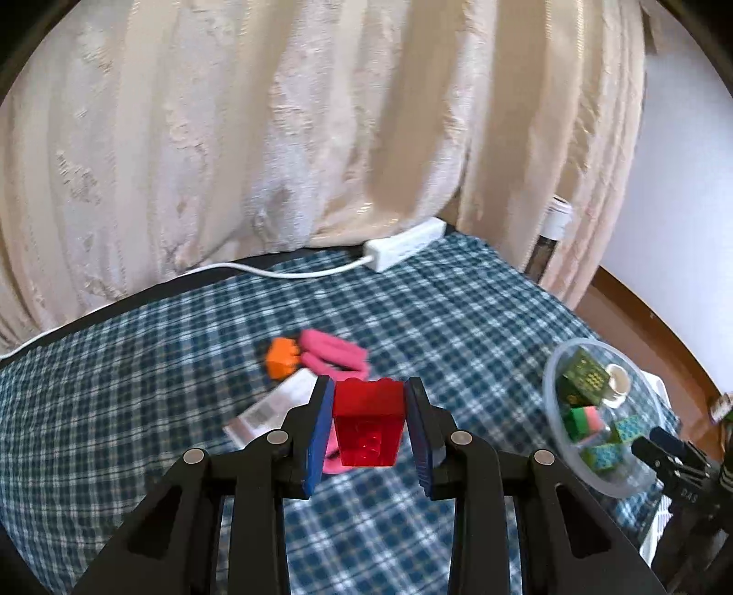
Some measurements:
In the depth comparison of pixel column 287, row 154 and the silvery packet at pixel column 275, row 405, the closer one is the silvery packet at pixel column 275, row 405.
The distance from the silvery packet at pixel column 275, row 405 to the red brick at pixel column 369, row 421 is 16 cm.
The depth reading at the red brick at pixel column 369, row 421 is 11 cm.
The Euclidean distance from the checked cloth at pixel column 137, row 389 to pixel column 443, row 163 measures 49 cm.
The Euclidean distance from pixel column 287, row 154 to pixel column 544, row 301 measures 45 cm.
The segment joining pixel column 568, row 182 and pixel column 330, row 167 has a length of 78 cm.
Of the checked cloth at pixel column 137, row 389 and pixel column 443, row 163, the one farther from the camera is pixel column 443, row 163.
